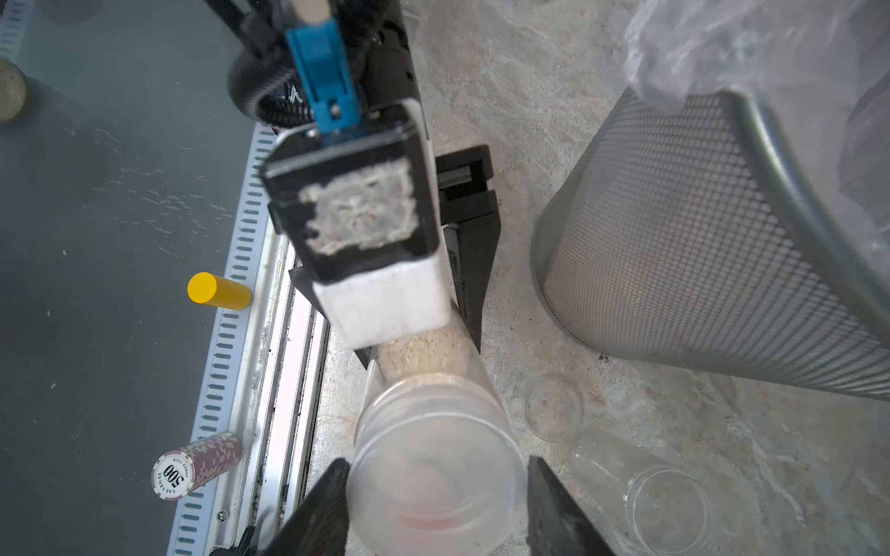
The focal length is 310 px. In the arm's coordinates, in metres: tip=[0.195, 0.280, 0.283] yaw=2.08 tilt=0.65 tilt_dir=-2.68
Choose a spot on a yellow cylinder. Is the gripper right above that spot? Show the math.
Yellow cylinder: at (219, 291)
Spot straight below the gripper: (422, 387)
Error right in the picture ≈ -0.213 m
Error up in the picture ≈ 0.093 m
Picture right, in the arm's axes = (cos(yaw), sin(yaw)) = (cos(2.08), sin(2.08)) = (-0.487, 0.873)
Picture up, in the arm's axes = (-sin(yaw), cos(yaw)) = (-0.873, -0.487)
Move = error right × picture right + error up × picture up = -0.213 × (-0.487, 0.873) + 0.093 × (-0.873, -0.487) = (0.023, -0.231) m
Goal = tip + move = (0.195, 0.280) + (0.023, -0.231) = (0.218, 0.049) m
Distance to move = √(0.023² + (-0.231)²) = 0.232 m
Lined up (within 0.02 m)? 0.232 ≥ 0.02, so no
